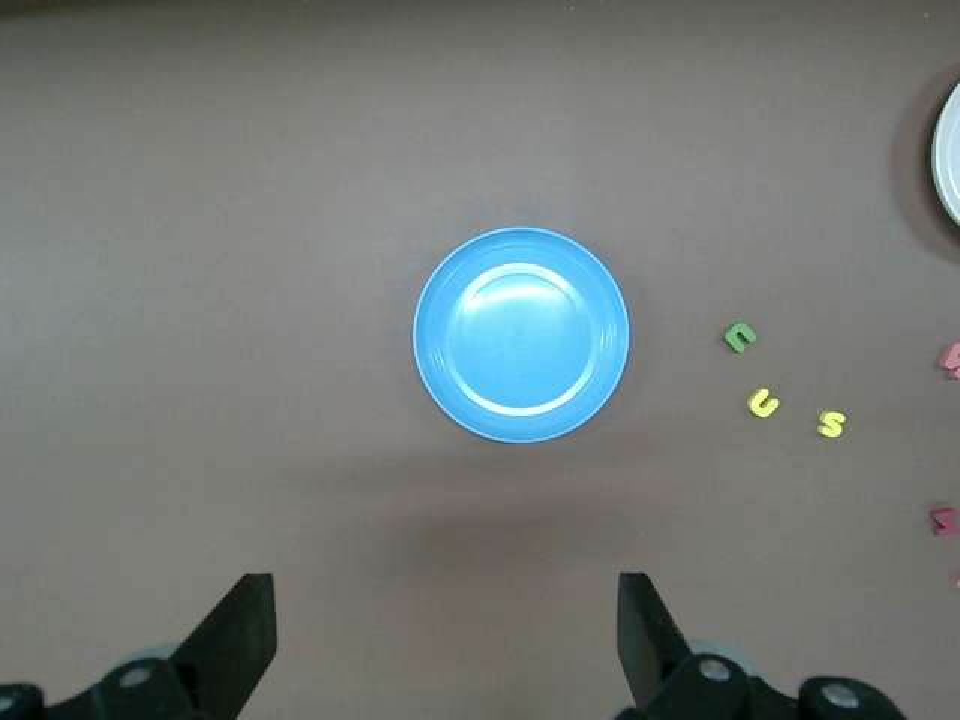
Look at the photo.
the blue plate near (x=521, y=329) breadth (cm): 19.8
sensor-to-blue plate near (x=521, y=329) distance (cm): 55.0
